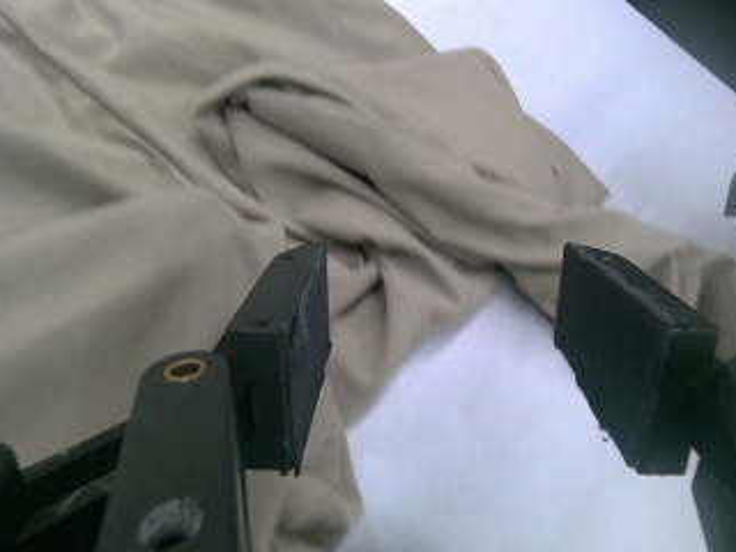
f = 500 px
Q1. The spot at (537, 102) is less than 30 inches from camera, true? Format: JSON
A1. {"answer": true}

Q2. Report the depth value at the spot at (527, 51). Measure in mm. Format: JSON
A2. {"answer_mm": 296}

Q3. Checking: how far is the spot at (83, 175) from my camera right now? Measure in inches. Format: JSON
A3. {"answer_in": 6.5}

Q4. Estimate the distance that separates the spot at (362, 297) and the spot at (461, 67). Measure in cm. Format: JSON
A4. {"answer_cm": 13.7}

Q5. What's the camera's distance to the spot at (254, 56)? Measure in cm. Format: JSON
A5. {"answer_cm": 21.4}

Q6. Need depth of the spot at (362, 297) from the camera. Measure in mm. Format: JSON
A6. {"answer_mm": 174}

